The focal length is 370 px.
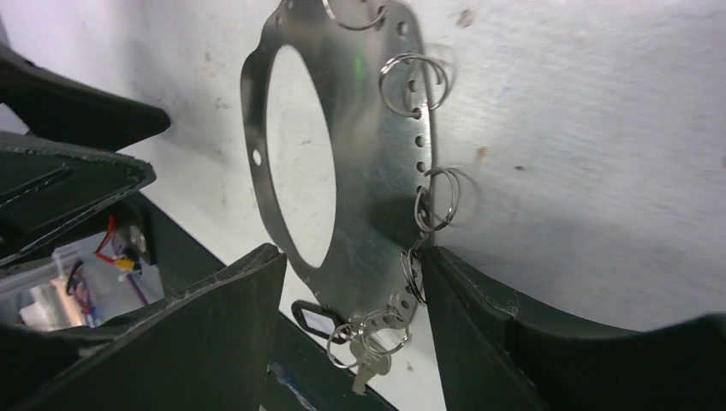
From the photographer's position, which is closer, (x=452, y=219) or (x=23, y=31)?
(x=452, y=219)

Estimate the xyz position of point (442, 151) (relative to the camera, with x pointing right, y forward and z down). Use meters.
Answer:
(0.029, 0.133, -0.019)

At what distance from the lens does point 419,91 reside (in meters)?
0.130

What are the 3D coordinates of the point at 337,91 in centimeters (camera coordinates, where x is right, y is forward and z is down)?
(-0.9, 15.4, -4.7)

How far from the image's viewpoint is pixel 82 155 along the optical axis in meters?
0.178

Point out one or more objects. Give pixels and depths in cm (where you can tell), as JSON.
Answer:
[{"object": "keyring", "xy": [423, 211]}, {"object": "black tag", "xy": [315, 321], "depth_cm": 22.5}]

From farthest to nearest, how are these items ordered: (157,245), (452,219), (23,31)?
(23,31)
(157,245)
(452,219)

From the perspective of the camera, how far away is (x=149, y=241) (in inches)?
14.66

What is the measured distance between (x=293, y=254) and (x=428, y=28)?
0.144 m

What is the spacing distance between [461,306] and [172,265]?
0.342m

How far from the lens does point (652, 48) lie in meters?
0.088

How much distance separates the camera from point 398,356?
0.617ft

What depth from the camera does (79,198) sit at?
0.609ft

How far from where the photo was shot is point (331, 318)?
21.1 centimetres

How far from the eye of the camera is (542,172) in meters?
0.114

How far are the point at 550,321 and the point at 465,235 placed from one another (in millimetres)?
70

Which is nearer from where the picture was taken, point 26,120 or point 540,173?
point 540,173

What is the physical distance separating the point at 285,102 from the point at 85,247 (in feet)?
1.983
